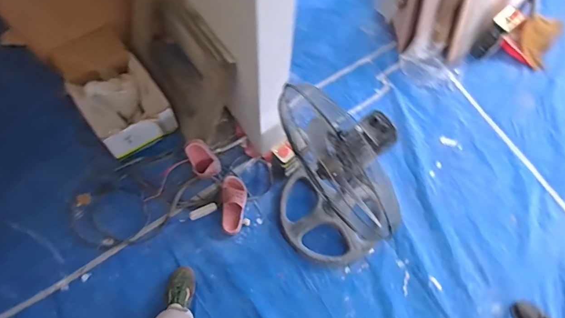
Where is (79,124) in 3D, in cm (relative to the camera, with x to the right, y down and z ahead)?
(-98.2, -16.2, 178.1)

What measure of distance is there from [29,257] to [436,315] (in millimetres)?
1703

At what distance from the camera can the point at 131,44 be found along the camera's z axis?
168.4 cm

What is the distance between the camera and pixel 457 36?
6.169 feet

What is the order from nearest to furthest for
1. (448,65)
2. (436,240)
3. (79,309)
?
(79,309) < (436,240) < (448,65)

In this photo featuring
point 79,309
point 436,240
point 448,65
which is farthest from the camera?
point 448,65

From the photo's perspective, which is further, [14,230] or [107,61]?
[107,61]

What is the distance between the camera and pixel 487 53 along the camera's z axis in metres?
1.99

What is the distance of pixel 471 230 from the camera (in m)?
1.69

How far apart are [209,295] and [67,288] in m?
0.56

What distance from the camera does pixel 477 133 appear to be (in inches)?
71.86

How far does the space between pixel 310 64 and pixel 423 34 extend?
0.61 metres

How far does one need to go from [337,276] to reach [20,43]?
1.94 metres

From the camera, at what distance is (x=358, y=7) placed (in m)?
2.10

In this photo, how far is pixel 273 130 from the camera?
4.976ft

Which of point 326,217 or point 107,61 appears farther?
point 107,61

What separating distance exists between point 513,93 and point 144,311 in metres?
2.17

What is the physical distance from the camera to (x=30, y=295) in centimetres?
141.7

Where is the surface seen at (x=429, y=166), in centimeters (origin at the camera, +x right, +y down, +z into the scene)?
(72.2, 4.0, 173.0)

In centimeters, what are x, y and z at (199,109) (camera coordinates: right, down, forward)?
(-34.0, -20.1, 149.2)

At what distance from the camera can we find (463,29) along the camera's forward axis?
6.074 feet

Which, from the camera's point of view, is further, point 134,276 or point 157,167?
point 157,167

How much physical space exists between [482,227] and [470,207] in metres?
0.11
